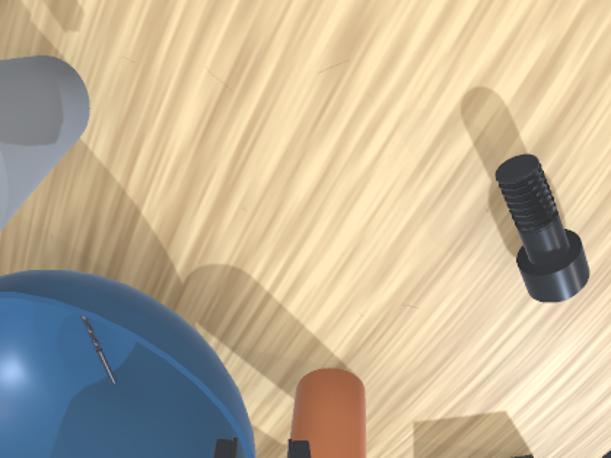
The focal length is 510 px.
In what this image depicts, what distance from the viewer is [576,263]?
0.191 metres

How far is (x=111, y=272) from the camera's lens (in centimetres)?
24.1

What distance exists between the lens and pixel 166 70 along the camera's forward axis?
0.639 ft

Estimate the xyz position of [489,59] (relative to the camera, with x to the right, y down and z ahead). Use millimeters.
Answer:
(73, -68, 185)

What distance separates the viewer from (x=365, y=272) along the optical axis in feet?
0.764

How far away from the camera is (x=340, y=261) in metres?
0.231

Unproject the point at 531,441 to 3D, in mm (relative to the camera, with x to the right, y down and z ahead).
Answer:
(147, 130, 281)

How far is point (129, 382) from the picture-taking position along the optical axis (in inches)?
10.70

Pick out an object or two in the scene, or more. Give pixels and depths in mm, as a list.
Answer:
- cylinder (333, 435): 219 mm
- bowl (69, 409): 277 mm
- bolt (541, 234): 190 mm

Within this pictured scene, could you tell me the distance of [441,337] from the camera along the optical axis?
248 mm

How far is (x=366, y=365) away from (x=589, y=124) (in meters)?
0.162

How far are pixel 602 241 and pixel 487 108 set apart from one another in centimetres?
9.0

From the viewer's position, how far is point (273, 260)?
0.233 metres
